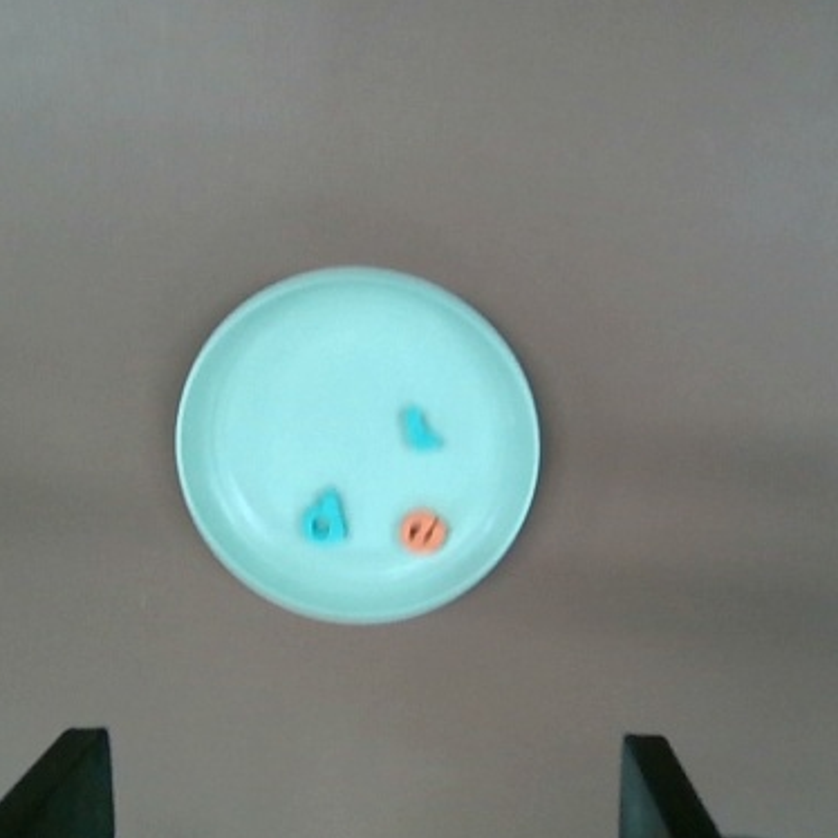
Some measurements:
Edge to edge, the blue plate at column 359, row 429 spans 7.8 in.
The range from the camera to the blue plate at column 359, row 429 is 19.3 in.
